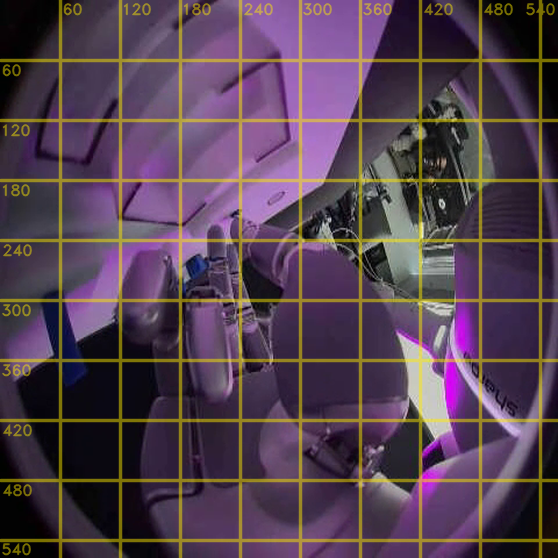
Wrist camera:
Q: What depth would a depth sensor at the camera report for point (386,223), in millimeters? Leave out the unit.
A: 1266
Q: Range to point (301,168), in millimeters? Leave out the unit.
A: 141
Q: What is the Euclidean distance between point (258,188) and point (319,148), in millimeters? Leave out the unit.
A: 63
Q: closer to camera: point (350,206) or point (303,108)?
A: point (303,108)
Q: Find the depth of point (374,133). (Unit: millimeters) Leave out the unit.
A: 138
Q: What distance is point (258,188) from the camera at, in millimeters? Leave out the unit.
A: 124
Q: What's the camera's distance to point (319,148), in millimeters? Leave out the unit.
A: 120
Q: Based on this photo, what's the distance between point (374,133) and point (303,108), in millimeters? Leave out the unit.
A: 144
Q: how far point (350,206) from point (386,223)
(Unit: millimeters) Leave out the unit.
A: 1003
